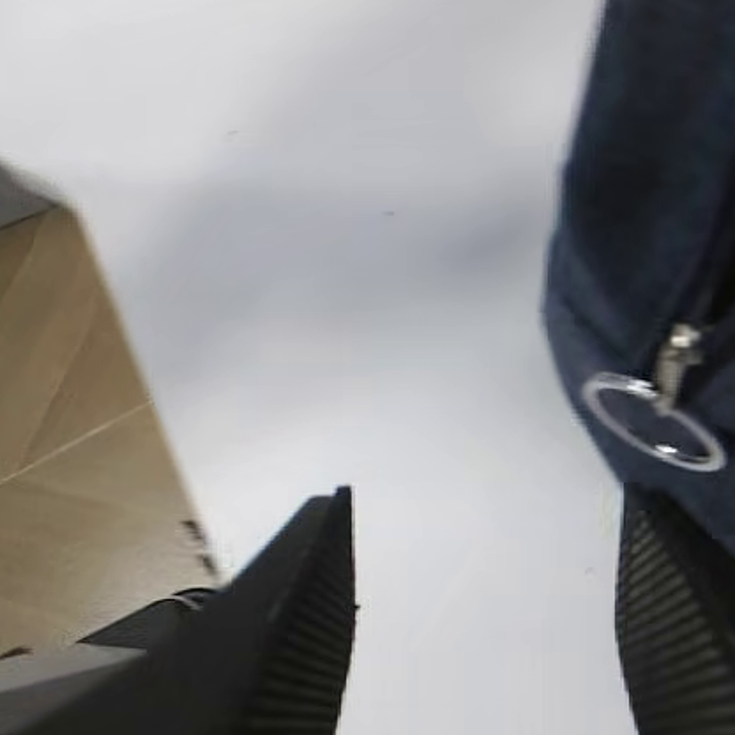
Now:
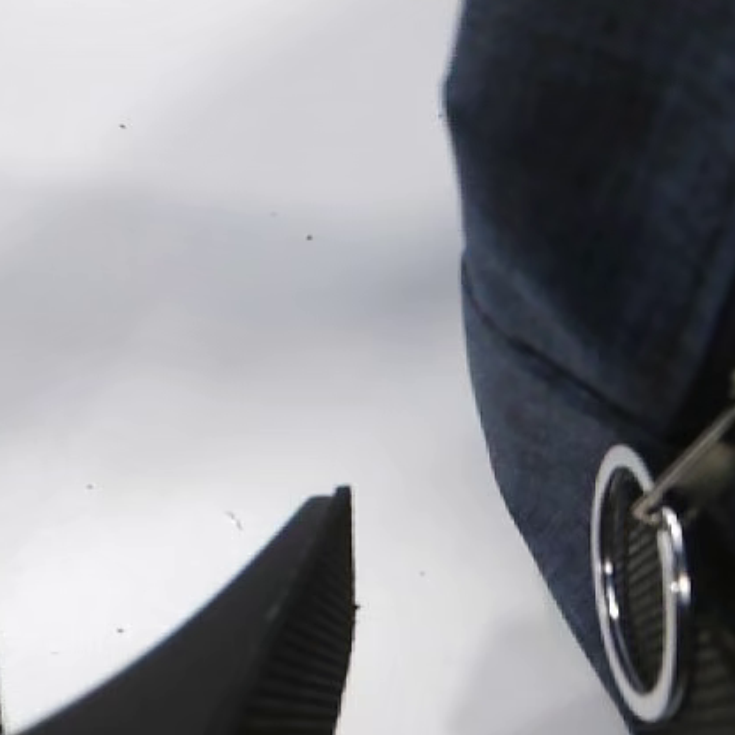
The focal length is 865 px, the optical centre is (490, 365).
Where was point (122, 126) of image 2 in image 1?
[245, 116]
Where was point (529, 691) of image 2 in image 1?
[610, 532]
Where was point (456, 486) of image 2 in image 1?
[545, 391]
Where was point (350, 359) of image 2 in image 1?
[454, 299]
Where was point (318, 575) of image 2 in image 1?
on the gripper
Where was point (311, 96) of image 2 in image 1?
[397, 82]
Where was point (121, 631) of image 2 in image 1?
hidden
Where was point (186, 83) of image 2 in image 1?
[292, 76]
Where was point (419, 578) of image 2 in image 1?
[523, 459]
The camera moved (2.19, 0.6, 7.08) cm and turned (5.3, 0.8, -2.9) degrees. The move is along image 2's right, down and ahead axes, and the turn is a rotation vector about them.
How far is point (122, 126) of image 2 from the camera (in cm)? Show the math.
Same point in image 1: (245, 116)
Lens distortion: small
With the camera's turn undone = (245, 116) rotated by (-5.3, -0.8, 2.9) degrees = (248, 188)
Disparity in x = 248 − 122 = 126 px
Pixels from centre = 248 − 490 = -242 px
Depth = (focal length × move right − pixels from centre × move ahead) ÷ disparity = (865 × 2.19 − (-242) × 7.08) ÷ 126 = (1894.35 − (-1713.36)) ÷ 126 = 3607.71 ÷ 126 = 28.6 cm
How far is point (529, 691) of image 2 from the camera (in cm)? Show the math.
Same point in image 1: (610, 532)
Lens distortion: small
With the camera's turn undone = (610, 532) rotated by (-5.3, -0.8, 2.9) degrees = (589, 622)
Disparity in y = 622 − 691 = -69 px
Pixels from centre = 622 − 365 = 257 px
Depth = (focal length × move down − pixels from centre × move ahead) ÷ disparity = (865 × 0.6 − 257 × 7.08) ÷ (-69) = (519 − 1819.56) ÷ (-69) = -1300.56 ÷ (-69) = 18.8 cm
